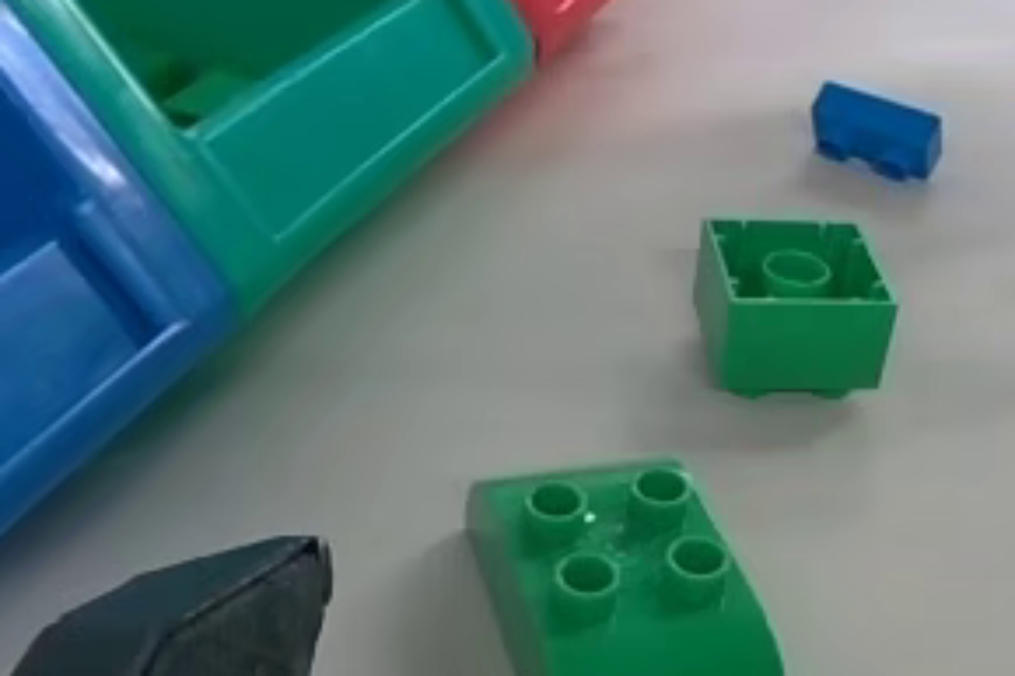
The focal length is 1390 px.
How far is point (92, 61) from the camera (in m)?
0.182
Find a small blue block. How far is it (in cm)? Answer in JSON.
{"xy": [866, 131], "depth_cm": 30.8}
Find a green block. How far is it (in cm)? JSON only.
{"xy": [635, 625], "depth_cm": 17.1}
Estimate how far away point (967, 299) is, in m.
0.278
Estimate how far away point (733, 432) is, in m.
0.236
